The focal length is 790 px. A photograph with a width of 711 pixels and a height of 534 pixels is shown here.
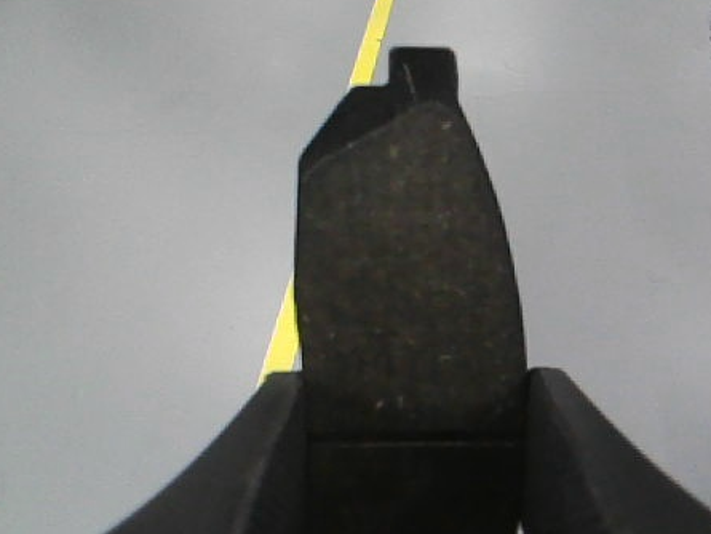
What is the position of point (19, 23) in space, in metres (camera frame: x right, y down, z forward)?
(-0.986, -0.723, 2.388)

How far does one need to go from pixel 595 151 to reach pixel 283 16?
1.031 metres

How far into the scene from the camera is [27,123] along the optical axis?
1.995 m

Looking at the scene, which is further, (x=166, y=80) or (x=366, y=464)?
(x=166, y=80)

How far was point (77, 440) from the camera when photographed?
51.85 inches

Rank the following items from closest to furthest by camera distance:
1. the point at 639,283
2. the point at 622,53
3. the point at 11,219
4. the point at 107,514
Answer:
the point at 107,514, the point at 639,283, the point at 11,219, the point at 622,53

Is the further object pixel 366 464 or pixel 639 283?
pixel 639 283

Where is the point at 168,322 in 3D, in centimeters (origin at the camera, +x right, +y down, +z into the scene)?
(-33.8, 9.9, 147.0)

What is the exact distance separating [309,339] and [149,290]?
1461 mm

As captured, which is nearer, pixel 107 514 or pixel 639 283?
pixel 107 514

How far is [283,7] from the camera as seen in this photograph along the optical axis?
228.0 centimetres

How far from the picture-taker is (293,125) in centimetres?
185.6

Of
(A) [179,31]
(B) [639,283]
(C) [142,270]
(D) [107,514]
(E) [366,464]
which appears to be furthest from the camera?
(A) [179,31]

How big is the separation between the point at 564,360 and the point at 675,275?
0.951ft

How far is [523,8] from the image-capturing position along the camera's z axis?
2.137 m

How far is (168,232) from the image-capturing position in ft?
5.392

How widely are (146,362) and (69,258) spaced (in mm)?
350

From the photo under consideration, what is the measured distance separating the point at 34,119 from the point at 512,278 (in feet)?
6.823

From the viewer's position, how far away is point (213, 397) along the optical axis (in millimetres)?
1340

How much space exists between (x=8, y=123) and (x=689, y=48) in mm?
1703

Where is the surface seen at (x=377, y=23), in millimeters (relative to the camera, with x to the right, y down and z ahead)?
(62, -677, 2157)

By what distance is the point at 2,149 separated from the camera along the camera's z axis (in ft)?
6.329

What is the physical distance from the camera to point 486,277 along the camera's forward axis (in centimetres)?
12.4
